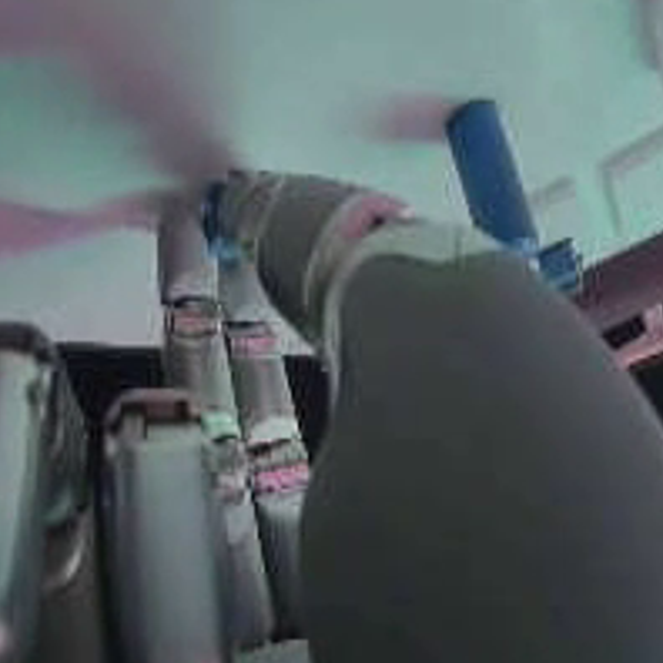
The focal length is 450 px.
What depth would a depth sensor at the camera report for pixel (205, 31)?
approx. 0.089 meters
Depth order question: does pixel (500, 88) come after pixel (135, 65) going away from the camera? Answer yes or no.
yes
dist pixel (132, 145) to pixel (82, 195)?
approx. 0.024 meters
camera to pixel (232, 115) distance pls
approx. 0.112 meters
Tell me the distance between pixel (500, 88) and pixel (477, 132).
approx. 0.025 meters
